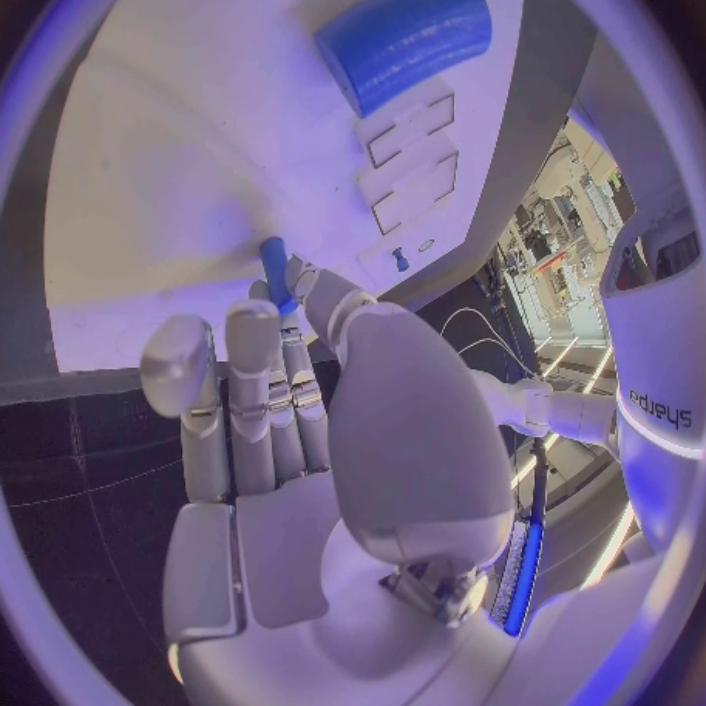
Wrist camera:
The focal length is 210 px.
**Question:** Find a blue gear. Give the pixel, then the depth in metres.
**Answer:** I don't see any blue gear in this image.

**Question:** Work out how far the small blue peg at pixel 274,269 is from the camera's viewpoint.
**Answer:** 0.115 m

